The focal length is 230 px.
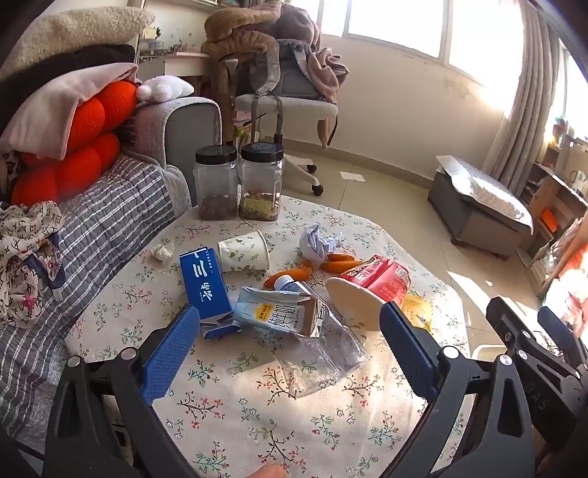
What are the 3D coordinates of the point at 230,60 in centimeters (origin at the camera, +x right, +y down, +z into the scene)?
(-27.9, -86.2, 78.2)

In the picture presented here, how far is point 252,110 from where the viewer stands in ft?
2.643

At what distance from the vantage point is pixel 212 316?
279 mm

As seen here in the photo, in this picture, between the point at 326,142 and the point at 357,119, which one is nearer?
the point at 326,142

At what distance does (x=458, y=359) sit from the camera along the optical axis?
0.055m

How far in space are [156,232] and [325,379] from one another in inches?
17.59

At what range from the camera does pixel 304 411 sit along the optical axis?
223 mm

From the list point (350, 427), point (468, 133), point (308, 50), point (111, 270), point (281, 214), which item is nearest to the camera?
point (350, 427)

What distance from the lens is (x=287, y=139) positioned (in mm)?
1793

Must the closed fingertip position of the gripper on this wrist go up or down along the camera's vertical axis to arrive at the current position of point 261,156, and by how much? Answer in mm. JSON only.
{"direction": "up", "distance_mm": 210}

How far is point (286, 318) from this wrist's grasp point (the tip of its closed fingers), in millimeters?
154

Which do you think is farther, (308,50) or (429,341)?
(308,50)

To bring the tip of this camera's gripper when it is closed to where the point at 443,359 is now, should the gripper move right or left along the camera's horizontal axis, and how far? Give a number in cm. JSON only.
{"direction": "right", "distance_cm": 5.4}

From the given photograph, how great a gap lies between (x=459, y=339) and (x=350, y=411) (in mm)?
238

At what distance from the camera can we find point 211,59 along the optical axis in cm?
80.5

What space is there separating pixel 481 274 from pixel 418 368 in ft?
4.020

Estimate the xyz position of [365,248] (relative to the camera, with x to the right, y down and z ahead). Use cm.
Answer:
(16.6, 1.1, 47.8)

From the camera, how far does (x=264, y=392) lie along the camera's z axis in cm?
23.9

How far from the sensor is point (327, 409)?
0.226 m

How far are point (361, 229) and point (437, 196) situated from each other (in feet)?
3.627

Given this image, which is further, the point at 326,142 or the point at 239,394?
the point at 326,142

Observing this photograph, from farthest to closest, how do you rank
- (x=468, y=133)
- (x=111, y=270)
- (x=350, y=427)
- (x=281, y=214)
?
(x=468, y=133), (x=281, y=214), (x=111, y=270), (x=350, y=427)

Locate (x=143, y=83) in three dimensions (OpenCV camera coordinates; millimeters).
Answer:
(-355, -391, 360)

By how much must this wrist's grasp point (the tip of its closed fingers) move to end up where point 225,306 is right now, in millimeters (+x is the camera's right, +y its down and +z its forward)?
(-87, 50, 161)

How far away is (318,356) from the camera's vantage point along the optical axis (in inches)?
11.18

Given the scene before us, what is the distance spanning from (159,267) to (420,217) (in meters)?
1.330

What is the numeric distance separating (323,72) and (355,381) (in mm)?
1168
